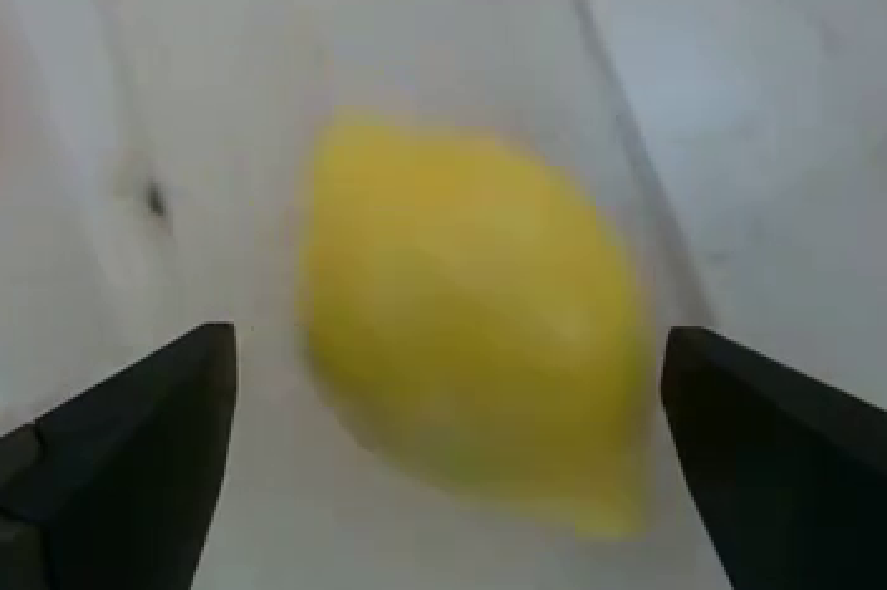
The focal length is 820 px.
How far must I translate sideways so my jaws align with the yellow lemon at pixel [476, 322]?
right: 0.3 centimeters
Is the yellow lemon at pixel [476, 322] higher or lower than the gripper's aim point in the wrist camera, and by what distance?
up: 0.3 centimeters
